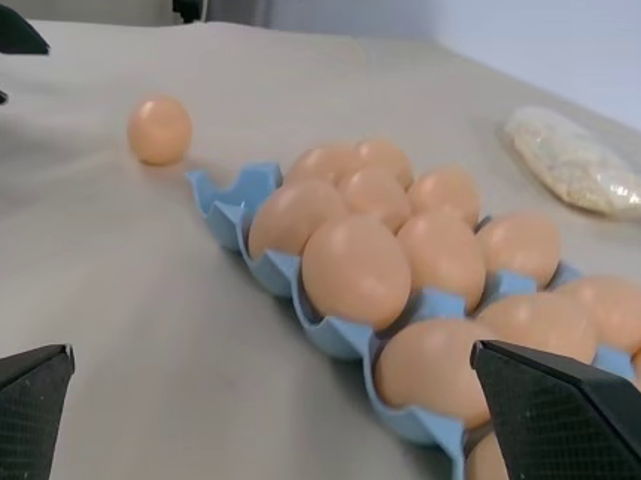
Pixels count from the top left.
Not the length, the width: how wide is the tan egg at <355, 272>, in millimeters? 42mm.
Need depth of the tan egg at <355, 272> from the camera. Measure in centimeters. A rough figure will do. 22cm.
